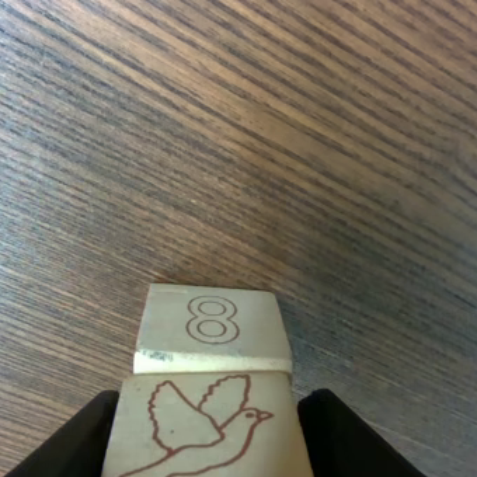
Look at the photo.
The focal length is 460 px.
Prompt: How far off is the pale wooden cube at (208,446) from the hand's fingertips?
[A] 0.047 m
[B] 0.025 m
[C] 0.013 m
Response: [B] 0.025 m

